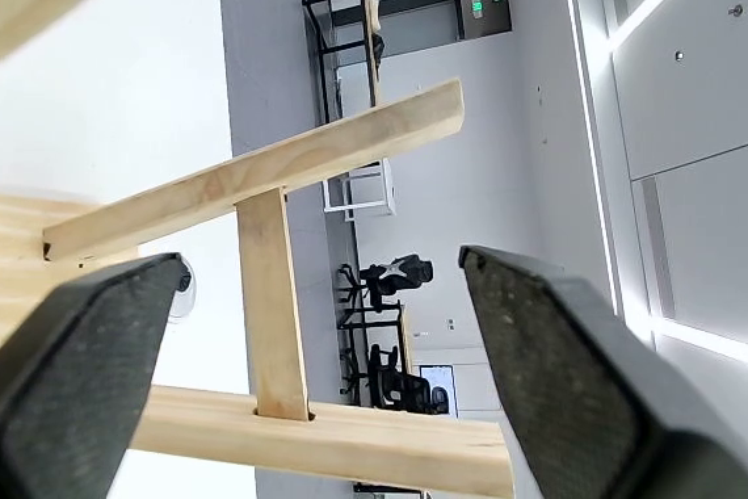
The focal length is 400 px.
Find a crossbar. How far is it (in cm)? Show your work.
Pixel: (265, 170)
Edge pixels: (248, 152), (262, 192)
Span in the image = sqrt((262 - 248)^2 + (192 - 152)^2) = 42 px
True span ≈ 2.0 cm
Depth = focal length * true span / span in the image = 400 * 2.0 / 42 = 19.0 cm
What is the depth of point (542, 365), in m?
0.068
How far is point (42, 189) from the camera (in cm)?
23.0
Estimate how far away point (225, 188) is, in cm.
18.7
